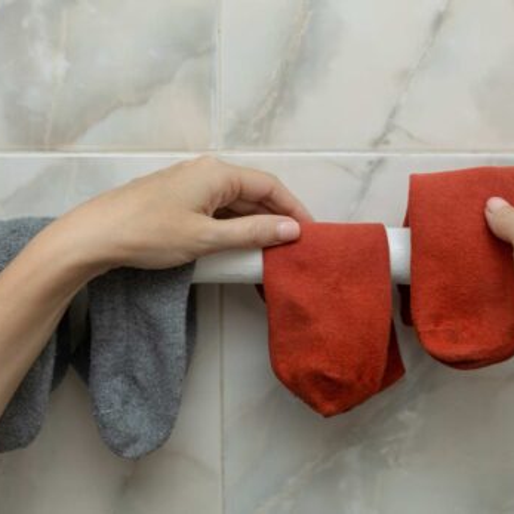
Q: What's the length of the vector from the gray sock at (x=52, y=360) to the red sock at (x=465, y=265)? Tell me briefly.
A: Looks like 27.2 centimeters.
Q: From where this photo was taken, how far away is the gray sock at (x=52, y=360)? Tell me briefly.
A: 69.1 centimeters, roughly.
